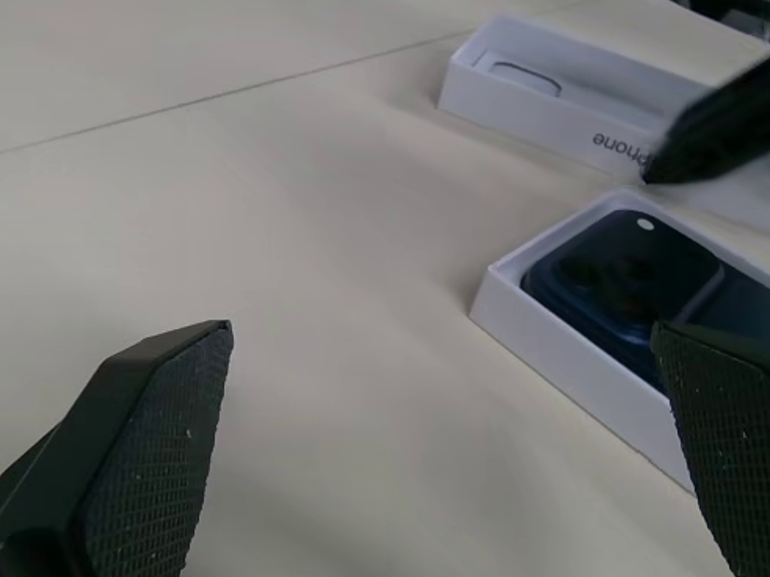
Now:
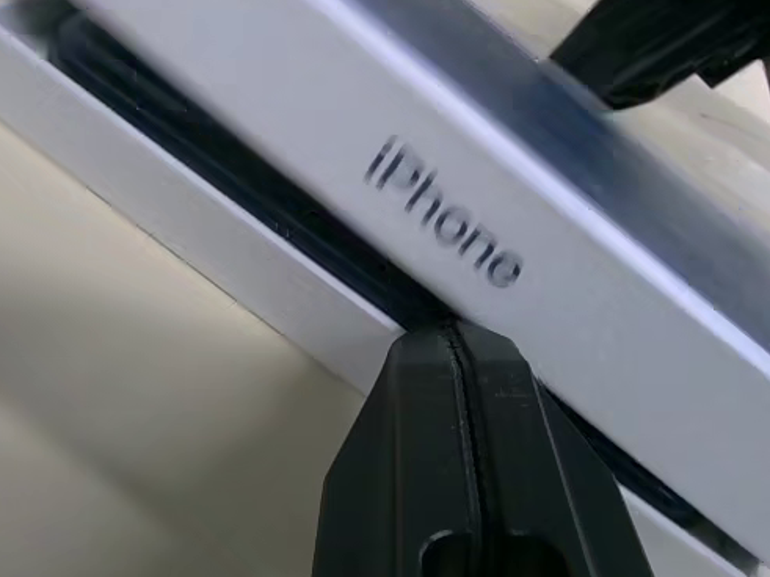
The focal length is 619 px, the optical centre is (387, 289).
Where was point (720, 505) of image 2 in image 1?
out of view
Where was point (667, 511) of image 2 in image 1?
out of view
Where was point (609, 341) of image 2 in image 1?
out of view
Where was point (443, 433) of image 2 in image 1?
on the gripper
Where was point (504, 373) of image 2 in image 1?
on the gripper
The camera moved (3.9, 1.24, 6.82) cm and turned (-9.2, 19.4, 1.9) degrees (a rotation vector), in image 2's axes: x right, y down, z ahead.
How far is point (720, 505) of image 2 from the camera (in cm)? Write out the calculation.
Same point in image 1: out of view, so can't triangulate
Estimated depth ≈ 9.3 cm
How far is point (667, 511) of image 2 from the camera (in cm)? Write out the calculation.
Same point in image 1: out of view, so can't triangulate
Estimated depth ≈ 9.8 cm
